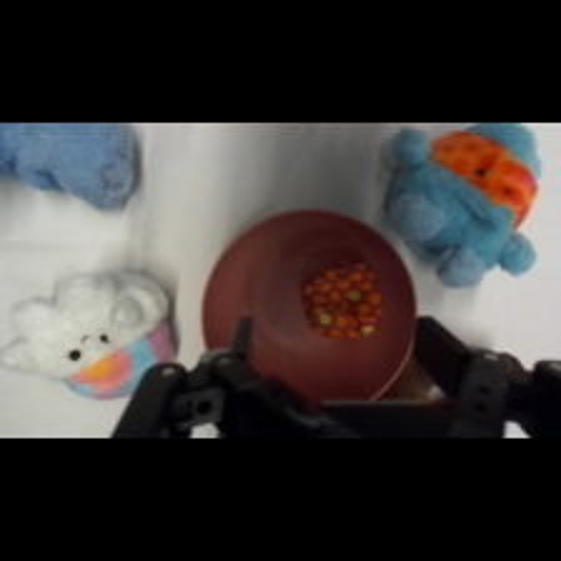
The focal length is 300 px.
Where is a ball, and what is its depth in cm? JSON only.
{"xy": [344, 301], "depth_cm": 29.2}
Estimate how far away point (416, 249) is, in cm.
28.0
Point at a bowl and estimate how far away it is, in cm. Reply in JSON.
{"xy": [251, 281], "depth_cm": 28.9}
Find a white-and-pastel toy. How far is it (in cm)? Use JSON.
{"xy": [88, 331], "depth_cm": 25.0}
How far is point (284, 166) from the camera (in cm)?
28.8
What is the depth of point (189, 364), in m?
0.31
